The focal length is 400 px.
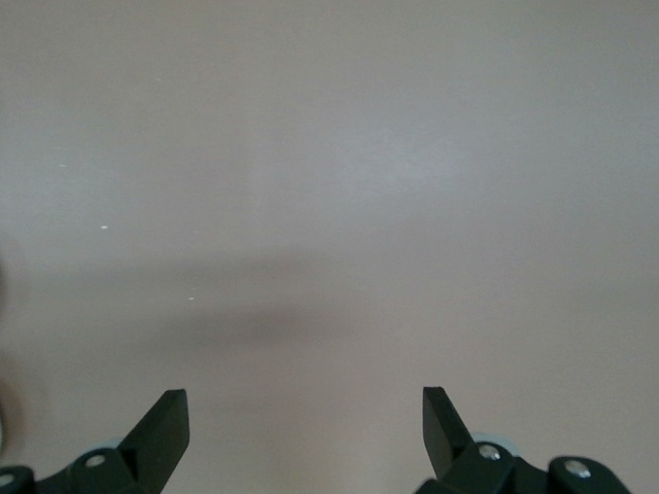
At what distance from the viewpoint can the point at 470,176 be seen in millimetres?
557

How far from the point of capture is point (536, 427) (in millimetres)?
602

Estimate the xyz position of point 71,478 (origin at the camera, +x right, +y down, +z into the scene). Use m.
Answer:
(-0.064, 0.057, 0.097)

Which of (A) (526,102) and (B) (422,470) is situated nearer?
(A) (526,102)

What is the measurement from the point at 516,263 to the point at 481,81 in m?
0.260

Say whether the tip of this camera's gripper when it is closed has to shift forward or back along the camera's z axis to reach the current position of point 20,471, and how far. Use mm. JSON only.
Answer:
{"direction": "back", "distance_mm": 66}

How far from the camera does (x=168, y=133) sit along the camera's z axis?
1.811 feet

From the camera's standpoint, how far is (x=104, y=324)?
1.923 feet

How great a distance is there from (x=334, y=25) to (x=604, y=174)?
0.430 meters

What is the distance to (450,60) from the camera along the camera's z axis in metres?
0.538

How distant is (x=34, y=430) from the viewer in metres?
0.605

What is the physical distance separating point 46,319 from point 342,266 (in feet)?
1.460

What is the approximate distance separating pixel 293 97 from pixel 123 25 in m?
0.251

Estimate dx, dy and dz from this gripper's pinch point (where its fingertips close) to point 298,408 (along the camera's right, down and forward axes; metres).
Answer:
(-0.041, 0.181, 0.437)

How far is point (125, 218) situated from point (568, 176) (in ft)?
2.073

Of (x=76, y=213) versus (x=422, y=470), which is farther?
(x=422, y=470)

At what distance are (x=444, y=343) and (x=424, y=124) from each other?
316mm

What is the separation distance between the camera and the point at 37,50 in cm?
54.0

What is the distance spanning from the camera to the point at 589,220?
563mm

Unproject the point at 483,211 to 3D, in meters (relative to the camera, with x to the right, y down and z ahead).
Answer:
(0.214, -0.053, 0.563)

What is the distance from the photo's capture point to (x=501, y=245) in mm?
569

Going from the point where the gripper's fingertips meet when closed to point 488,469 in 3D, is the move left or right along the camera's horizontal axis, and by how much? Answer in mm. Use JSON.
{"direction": "right", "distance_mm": 49}

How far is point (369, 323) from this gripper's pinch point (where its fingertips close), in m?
0.428

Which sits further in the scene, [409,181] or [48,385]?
[48,385]

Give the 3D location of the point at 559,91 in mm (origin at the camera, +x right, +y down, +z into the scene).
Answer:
(312, -216, 542)
